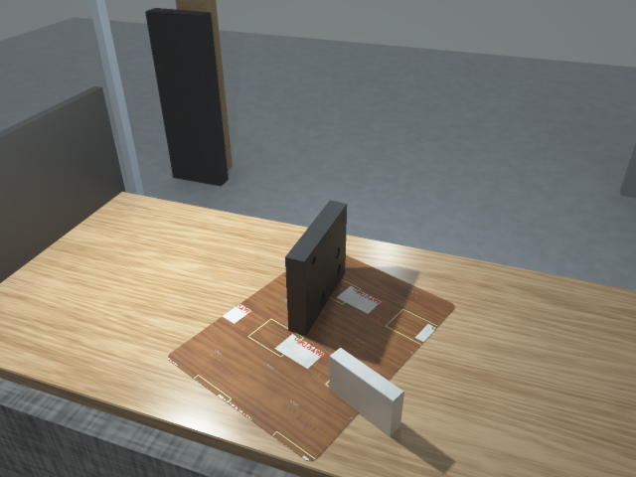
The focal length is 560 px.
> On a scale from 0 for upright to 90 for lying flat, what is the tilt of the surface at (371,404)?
0°
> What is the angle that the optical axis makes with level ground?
34°
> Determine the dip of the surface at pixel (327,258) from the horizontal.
90°
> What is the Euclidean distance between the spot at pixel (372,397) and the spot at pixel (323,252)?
25.3 centimetres
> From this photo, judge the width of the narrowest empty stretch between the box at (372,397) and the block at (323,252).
10.9 centimetres
